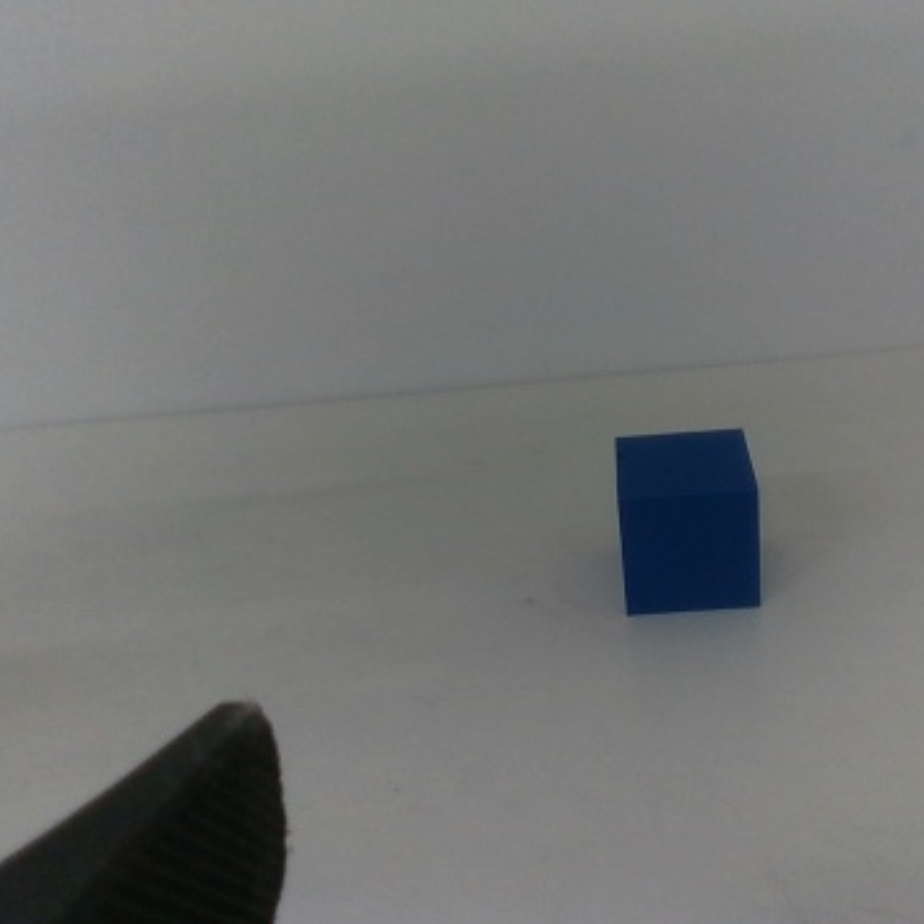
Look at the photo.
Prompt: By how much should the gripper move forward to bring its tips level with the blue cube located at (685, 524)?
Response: about 29.8 centimetres

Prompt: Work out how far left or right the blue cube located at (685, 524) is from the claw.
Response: 3.2 centimetres to the right

